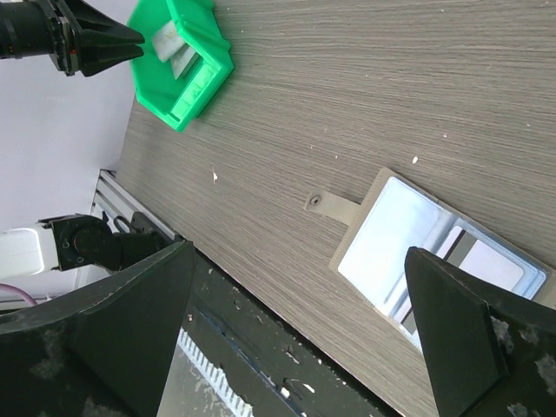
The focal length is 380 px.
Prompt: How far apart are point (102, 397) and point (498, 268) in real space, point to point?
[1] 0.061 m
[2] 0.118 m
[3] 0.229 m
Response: [3]

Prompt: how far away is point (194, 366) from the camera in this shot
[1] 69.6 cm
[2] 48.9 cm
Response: [2]

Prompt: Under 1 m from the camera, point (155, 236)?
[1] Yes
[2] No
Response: [1]

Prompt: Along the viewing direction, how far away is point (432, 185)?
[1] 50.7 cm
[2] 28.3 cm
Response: [2]

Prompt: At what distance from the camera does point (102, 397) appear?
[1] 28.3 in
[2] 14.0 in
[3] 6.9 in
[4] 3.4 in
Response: [4]

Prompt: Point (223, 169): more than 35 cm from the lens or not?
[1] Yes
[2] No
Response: [1]

